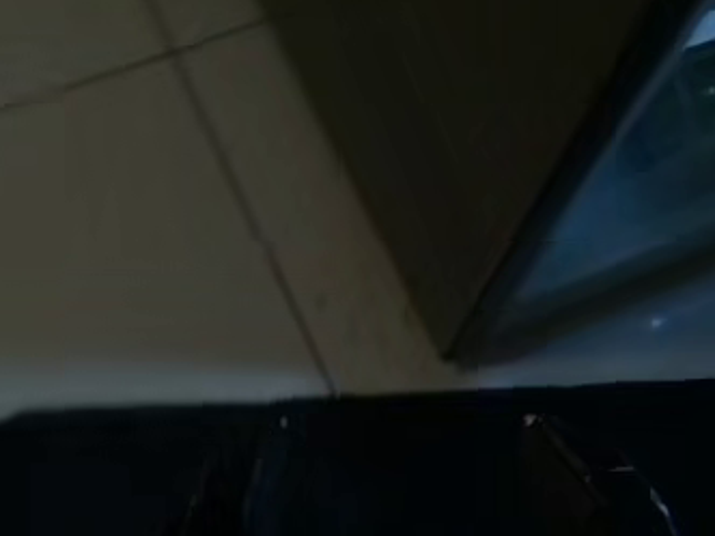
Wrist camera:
Need to know the nearer one: the surface at (339,311) or the surface at (651,93).
=> the surface at (651,93)
Estimate the true distance between the surface at (253,29) and the surface at (651,93). A rough figure will do. Write numbers in words.
=> four hundred seventy-four millimetres
Tell me how far into the scene the surface at (253,29) sits, measured from the camera. A rough figure will do. Write numbers in words.
=> seven hundred thirty-seven millimetres
Can you estimate how far the surface at (125,9) is from the surface at (339,311)? A rough figure will do. Write numbers in words.
=> three hundred twenty-one millimetres
What distance is the surface at (573,125) from the camera at? A rough figure will do. Write numbers in words.
=> three hundred forty-eight millimetres
I'd like the distance from the camera to the surface at (108,388). A rough figure will do. Write numbers in words.
=> six hundred nine millimetres
